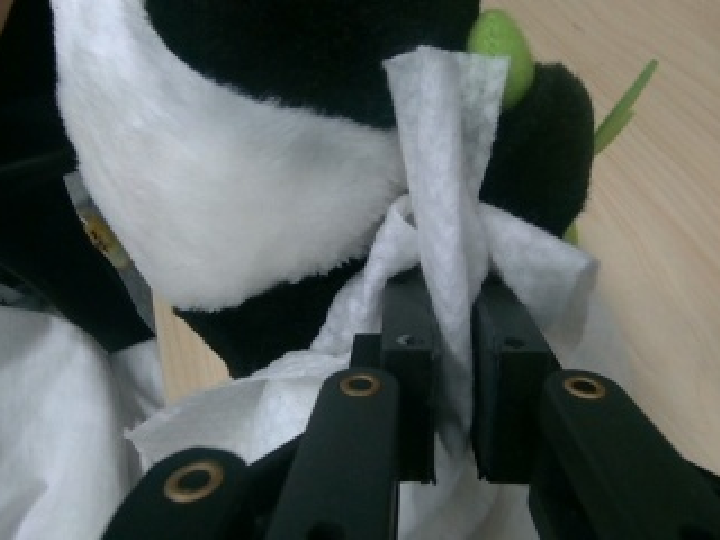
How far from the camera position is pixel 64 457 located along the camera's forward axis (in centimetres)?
31.8

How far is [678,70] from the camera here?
301 millimetres

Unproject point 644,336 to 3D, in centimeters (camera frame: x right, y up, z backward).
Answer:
(13.5, -3.2, -22.2)

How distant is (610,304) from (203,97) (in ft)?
0.691

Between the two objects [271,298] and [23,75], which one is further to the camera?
[23,75]

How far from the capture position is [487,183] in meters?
0.105

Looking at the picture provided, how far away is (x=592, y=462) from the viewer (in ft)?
0.173

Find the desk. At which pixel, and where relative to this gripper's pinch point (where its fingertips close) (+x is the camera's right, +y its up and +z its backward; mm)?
(707, 280), offset (154, 2, -116)

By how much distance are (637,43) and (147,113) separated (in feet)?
1.123

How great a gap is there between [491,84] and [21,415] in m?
0.378

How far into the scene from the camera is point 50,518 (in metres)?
0.290

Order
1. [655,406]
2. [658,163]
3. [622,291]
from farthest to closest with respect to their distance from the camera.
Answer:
[658,163] > [622,291] > [655,406]

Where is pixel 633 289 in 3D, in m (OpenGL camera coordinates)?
(0.137, -0.010, -0.236)

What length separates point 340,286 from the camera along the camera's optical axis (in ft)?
0.396

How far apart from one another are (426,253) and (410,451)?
3.4 centimetres

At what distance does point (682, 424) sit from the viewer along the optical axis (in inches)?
7.86

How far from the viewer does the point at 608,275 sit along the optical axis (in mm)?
243

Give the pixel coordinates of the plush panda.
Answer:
[257, 190]

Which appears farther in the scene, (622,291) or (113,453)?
(113,453)
